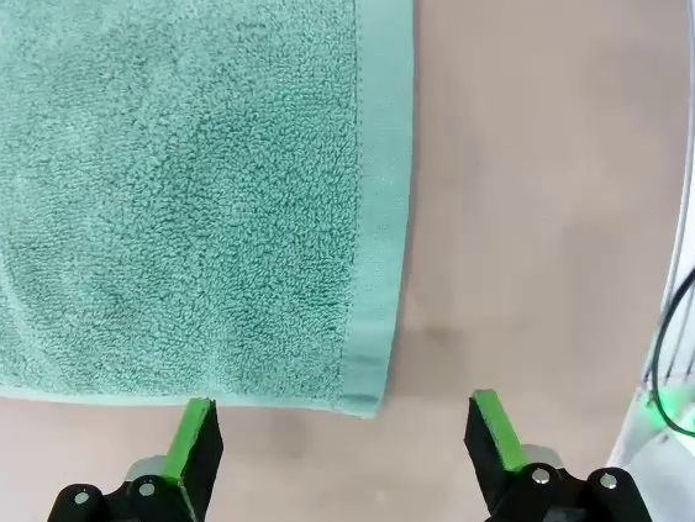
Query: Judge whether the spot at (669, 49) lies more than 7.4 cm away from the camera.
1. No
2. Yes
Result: 2. Yes
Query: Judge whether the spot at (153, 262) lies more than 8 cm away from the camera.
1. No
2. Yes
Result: 2. Yes
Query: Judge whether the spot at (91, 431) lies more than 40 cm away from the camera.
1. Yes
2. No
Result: 2. No
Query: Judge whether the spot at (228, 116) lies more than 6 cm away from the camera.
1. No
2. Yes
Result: 2. Yes
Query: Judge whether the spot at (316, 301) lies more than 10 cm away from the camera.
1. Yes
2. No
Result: 1. Yes
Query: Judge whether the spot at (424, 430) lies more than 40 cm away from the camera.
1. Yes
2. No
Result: 2. No
